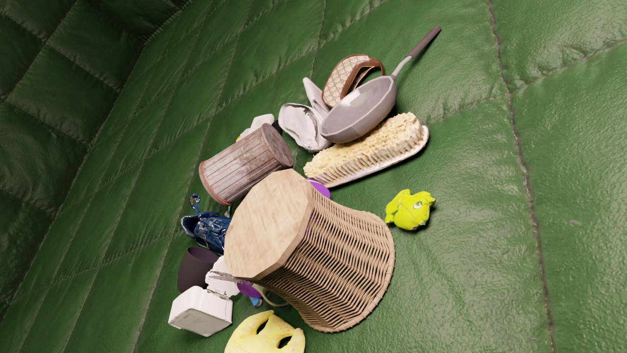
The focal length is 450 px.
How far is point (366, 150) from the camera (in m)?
0.856
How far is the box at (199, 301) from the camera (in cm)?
93.6
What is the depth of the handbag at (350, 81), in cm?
103.2
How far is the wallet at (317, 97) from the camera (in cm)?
109.6
